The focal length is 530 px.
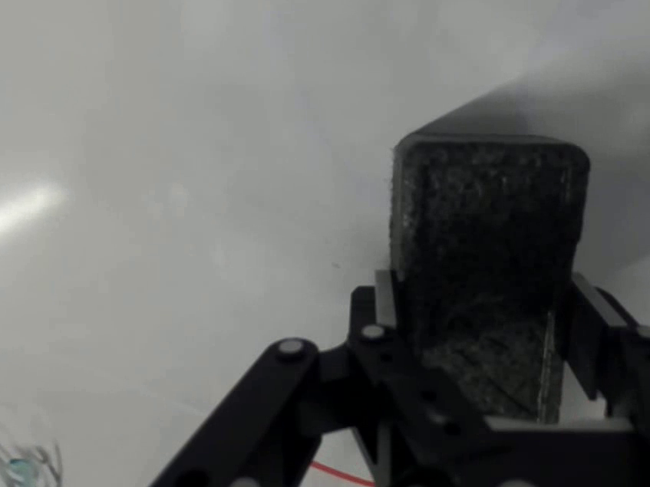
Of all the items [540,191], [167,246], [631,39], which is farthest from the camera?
[167,246]

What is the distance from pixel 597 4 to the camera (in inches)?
6.05

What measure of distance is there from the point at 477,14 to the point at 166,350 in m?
0.161

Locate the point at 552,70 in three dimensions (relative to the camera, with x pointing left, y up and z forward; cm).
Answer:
(-7.3, 5.6, 16.2)

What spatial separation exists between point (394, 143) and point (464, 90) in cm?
2.8

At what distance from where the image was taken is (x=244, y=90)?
0.562 ft

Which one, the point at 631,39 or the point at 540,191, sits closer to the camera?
the point at 540,191

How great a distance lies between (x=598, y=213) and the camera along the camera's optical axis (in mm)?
175

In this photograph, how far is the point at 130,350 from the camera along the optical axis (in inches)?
8.10

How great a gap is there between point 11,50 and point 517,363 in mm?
177

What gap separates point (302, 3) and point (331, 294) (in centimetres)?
9.6

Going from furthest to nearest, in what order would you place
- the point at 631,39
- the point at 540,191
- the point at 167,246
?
the point at 167,246 → the point at 631,39 → the point at 540,191

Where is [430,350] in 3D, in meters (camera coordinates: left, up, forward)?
(-0.030, -0.031, 0.149)

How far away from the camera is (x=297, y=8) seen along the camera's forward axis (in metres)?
0.160

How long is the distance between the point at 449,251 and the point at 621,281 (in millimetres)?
82

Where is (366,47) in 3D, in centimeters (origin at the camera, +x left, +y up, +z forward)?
(-1.3, 6.2, 16.4)

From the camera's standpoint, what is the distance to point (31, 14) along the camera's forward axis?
0.162 meters

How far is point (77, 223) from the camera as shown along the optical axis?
18.9cm

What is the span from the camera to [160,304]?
0.653 feet

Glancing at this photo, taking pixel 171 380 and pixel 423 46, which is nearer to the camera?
pixel 423 46

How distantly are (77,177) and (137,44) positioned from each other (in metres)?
0.049

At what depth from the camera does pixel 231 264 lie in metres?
0.193

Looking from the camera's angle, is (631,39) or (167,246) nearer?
(631,39)
